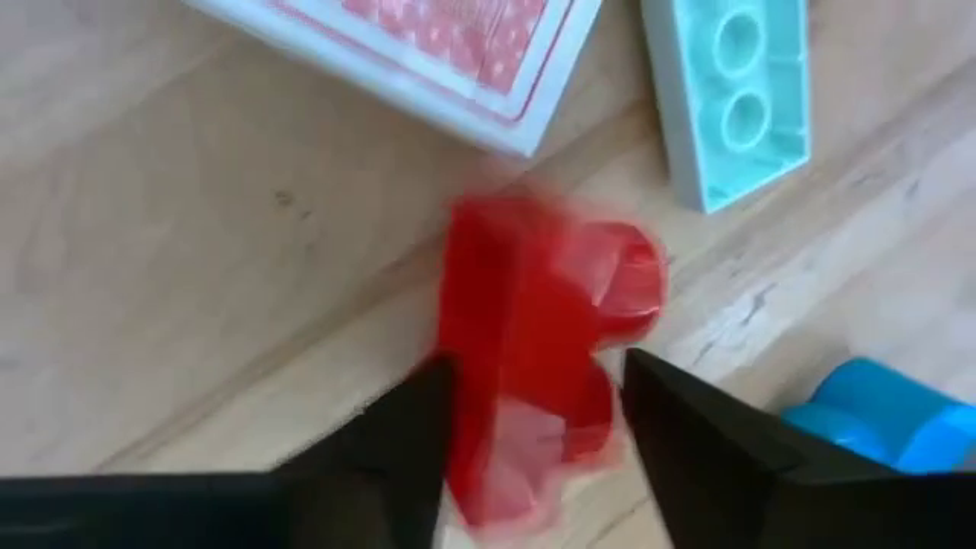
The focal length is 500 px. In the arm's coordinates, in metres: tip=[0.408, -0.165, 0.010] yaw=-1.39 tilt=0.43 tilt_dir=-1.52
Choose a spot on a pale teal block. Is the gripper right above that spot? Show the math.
Pale teal block: pixel (732, 92)
Where the gripper would land: (537, 365)
Offset right in the picture ≈ 0.045 m
Offset up in the picture ≈ 0.056 m
Picture right, in the arm's axes = (cos(yaw), sin(yaw)) = (cos(-1.39), sin(-1.39)) = (0.180, -0.984)
Picture up, in the arm's axes = (-sin(yaw), cos(yaw)) = (0.984, 0.180)
Move = offset right × picture right + offset up × picture up = 0.045 × (0.180, -0.984) + 0.056 × (0.984, 0.180) = (0.063, -0.034) m
New position = tip + move = (0.408, -0.165) + (0.063, -0.034) = (0.471, -0.199) m
Length of the move = √(0.063² + (-0.034)²) = 0.072 m
Lined up (within 0.02 m)? 0.072 ≥ 0.02, so no
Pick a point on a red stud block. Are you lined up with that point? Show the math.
Red stud block: pixel (525, 319)
Where the gripper would land: (537, 365)
Offset right in the picture ≈ -0.011 m
Offset up in the picture ≈ 0.020 m
Picture right, in the arm's axes = (cos(yaw), sin(yaw)) = (cos(-1.39), sin(-1.39)) = (0.180, -0.984)
Picture up, in the arm's axes = (-sin(yaw), cos(yaw)) = (0.984, 0.180)
Move = offset right × picture right + offset up × picture up = -0.011 × (0.180, -0.984) + 0.020 × (0.984, 0.180) = (0.018, 0.014) m
New position = tip + move = (0.408, -0.165) + (0.018, 0.014) = (0.426, -0.151) m
Length of the move = √(0.018² + 0.014²) = 0.023 m
Lined up (within 0.02 m)? 0.023 ≥ 0.02, so no
